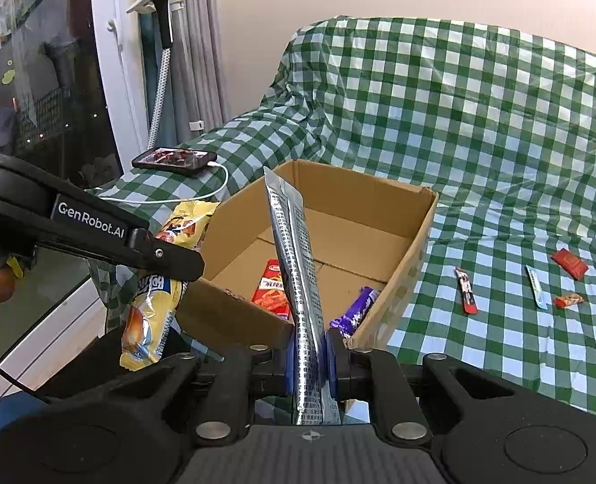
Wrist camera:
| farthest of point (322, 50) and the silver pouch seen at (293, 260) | Point (322, 50) |
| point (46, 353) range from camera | 92 centimetres |
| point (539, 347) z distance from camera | 38 centimetres |
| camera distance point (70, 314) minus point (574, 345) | 67 centimetres |
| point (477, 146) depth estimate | 70 centimetres |
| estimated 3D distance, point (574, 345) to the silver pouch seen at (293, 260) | 51 centimetres |
